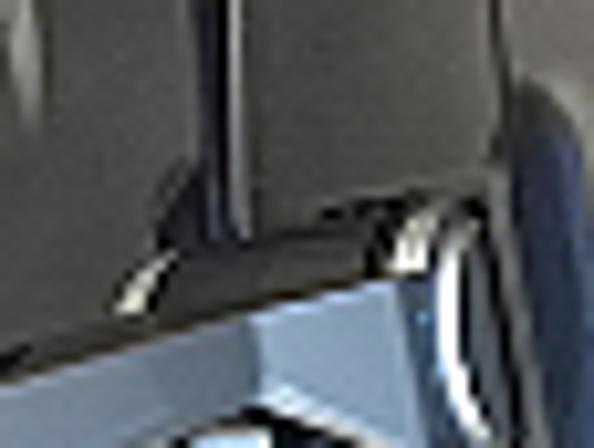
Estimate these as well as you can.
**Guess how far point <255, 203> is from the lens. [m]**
0.570

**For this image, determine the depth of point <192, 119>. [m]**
0.566

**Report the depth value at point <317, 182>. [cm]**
54.4

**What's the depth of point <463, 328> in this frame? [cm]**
37.2

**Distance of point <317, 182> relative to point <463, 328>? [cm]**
19.2

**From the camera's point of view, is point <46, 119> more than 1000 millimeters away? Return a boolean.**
false

